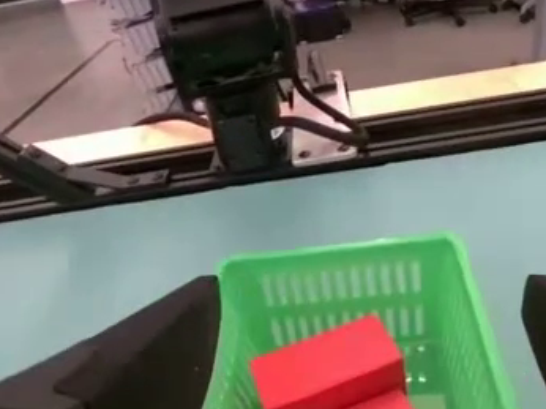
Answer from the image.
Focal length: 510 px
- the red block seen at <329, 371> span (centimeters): 5.5
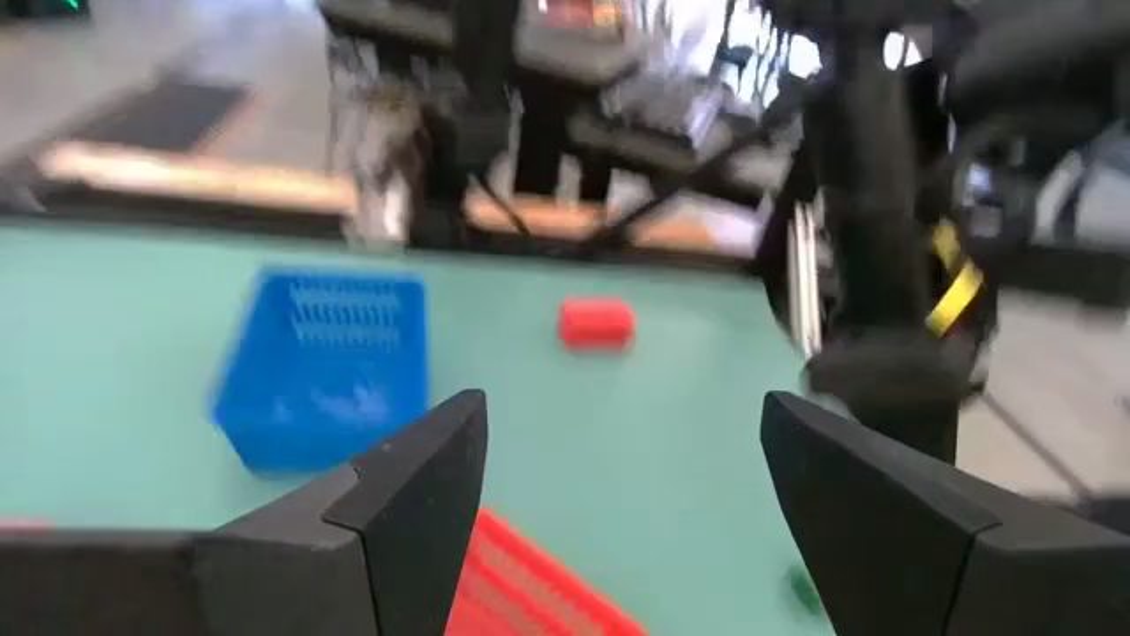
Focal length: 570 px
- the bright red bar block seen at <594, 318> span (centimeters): 6.6
